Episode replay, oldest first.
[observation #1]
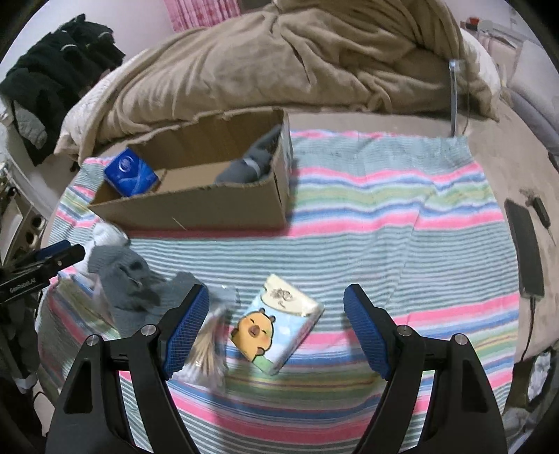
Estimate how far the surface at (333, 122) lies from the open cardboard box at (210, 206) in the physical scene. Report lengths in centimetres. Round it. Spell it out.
twenty-nine centimetres
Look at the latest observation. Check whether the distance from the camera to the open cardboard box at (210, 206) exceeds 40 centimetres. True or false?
false
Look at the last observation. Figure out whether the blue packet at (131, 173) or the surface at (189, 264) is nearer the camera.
the surface at (189, 264)
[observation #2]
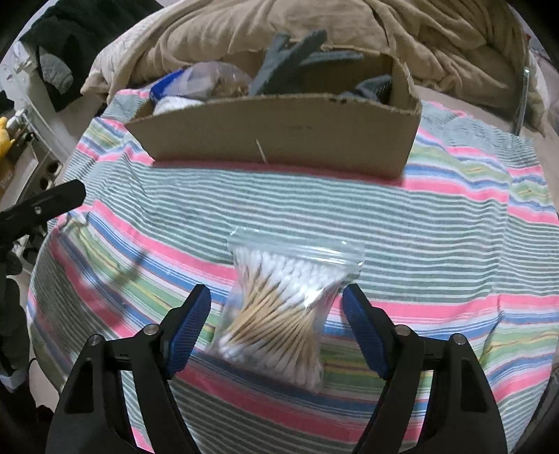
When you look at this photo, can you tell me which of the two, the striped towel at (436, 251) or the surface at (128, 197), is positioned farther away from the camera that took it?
the surface at (128, 197)
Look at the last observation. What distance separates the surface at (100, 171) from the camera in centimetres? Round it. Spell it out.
twenty-six centimetres
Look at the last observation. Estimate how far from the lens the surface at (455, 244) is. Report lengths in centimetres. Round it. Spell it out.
eleven centimetres
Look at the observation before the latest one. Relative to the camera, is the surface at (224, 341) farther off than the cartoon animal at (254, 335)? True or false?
true
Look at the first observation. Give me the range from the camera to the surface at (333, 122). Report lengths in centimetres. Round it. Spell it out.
thirty-five centimetres
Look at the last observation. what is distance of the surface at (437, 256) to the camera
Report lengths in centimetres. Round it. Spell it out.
eleven centimetres
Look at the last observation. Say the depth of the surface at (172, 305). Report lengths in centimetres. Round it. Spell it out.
fourteen centimetres
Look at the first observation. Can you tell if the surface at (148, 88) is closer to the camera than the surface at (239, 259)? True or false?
false
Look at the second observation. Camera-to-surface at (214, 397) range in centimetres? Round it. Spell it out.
ten centimetres
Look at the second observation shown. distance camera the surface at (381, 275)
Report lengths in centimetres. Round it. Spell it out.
twelve centimetres
